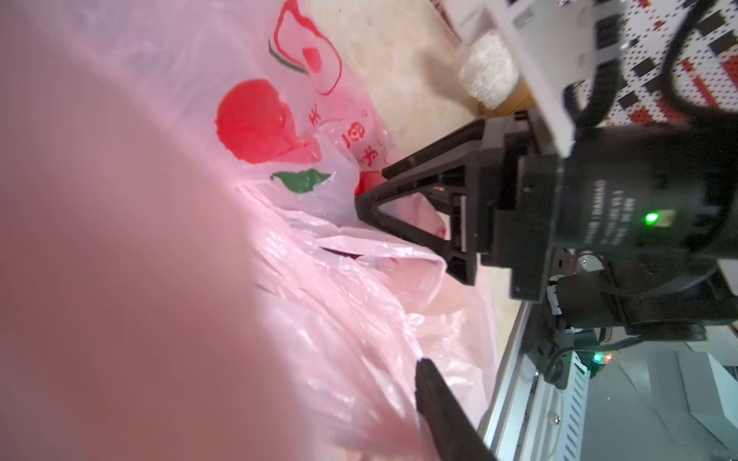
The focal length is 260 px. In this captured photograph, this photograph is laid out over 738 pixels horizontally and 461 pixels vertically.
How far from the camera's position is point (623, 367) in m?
0.391

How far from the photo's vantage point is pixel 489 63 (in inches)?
13.46

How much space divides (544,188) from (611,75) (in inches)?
2.04

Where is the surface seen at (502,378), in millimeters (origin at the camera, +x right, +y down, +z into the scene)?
(138, 148, 271)

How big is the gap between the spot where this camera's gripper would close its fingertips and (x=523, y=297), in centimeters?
8.4

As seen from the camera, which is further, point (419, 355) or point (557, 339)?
point (557, 339)

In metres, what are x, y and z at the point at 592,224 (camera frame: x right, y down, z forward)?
(0.100, -0.002, 0.116)

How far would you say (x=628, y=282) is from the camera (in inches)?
10.15

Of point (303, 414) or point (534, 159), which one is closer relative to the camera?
point (303, 414)

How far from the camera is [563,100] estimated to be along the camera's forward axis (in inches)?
4.45

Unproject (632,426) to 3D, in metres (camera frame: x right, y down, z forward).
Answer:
(0.357, 0.253, 0.350)

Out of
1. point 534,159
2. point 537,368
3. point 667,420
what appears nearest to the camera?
point 534,159

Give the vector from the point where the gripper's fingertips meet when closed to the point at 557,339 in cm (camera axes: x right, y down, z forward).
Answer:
(22.5, 7.6, 21.5)

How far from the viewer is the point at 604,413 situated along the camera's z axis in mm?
333

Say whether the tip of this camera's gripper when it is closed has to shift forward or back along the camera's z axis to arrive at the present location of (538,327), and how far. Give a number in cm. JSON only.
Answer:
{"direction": "forward", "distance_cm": 21.5}

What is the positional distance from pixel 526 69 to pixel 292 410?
21.4 centimetres

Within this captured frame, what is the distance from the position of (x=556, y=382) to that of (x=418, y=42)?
486 millimetres

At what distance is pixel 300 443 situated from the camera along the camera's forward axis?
63mm

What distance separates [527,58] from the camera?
10.7 centimetres

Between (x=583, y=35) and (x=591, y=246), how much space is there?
8.4 centimetres

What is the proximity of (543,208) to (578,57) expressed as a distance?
2.31 inches

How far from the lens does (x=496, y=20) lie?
10.5 centimetres

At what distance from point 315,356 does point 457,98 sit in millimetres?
415

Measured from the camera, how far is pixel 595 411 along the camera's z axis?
1.063 feet

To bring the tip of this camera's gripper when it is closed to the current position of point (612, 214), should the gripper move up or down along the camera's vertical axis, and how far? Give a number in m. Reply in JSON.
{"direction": "up", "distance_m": 0.056}

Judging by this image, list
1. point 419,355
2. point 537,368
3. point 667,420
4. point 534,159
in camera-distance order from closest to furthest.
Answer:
point 534,159 → point 419,355 → point 537,368 → point 667,420

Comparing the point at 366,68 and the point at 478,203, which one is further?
the point at 366,68
